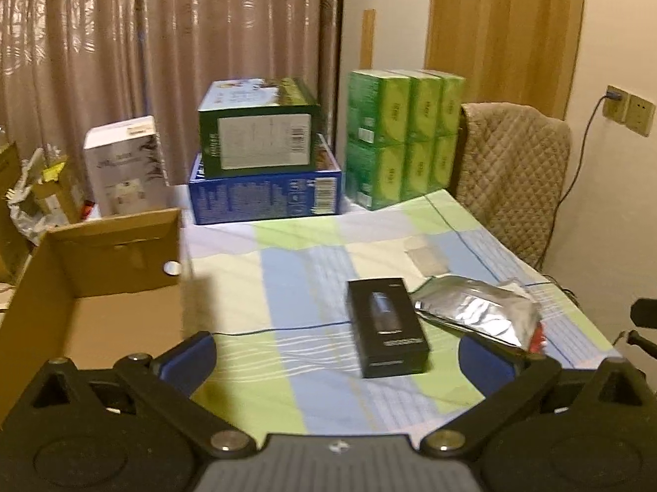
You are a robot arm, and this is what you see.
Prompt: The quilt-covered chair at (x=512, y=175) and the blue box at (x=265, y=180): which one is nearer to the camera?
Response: the blue box

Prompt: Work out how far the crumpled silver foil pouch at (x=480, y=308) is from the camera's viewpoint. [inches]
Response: about 17.8 inches

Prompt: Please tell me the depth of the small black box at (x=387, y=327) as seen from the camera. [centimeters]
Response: about 42.6 centimeters

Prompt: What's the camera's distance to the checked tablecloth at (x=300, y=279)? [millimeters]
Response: about 552 millimeters

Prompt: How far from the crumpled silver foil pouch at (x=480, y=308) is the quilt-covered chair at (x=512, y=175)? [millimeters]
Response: about 611 millimeters

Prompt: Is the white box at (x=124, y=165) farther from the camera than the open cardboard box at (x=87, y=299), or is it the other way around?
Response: the white box

